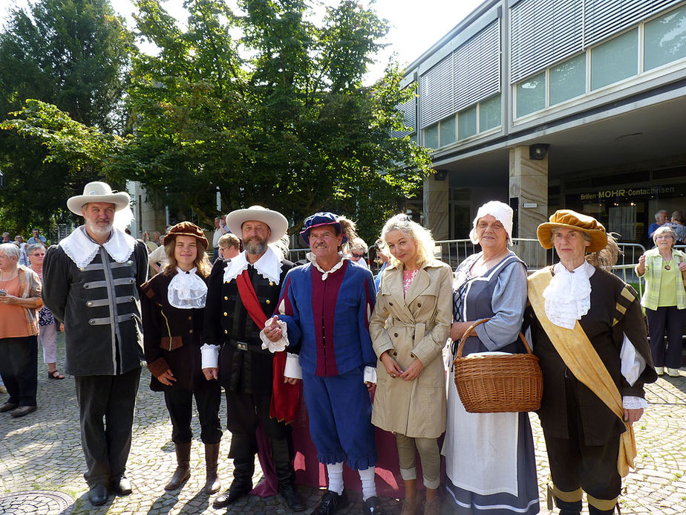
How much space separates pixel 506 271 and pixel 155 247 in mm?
11036

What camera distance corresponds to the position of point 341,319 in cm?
300

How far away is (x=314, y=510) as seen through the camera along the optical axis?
312cm

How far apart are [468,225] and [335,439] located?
20.0 m

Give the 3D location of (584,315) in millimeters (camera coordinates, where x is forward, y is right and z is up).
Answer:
(2426, 1298, -311)

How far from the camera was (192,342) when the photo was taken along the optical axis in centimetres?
347

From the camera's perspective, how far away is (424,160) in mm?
13453

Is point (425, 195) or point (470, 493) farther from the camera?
point (425, 195)

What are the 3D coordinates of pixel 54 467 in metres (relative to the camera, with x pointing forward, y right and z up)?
(3.86, -2.46, -1.80)

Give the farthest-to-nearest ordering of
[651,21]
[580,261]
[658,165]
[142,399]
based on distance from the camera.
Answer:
[658,165], [651,21], [142,399], [580,261]

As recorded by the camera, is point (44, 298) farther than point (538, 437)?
No

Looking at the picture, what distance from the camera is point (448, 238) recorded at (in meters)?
19.3

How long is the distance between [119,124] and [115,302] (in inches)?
960

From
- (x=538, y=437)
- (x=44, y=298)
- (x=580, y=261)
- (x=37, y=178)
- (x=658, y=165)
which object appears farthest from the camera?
(x=37, y=178)

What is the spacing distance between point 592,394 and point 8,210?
28865 millimetres

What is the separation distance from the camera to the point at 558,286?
8.18ft

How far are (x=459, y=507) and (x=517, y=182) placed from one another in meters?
11.0

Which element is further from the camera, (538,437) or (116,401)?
(538,437)

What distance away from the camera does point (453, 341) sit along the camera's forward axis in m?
2.90

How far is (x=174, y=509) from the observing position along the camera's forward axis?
10.5 ft

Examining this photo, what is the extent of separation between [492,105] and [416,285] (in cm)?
1199

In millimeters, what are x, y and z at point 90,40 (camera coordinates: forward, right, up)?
(23203, -12947, 11136)

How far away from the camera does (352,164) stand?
12547 millimetres
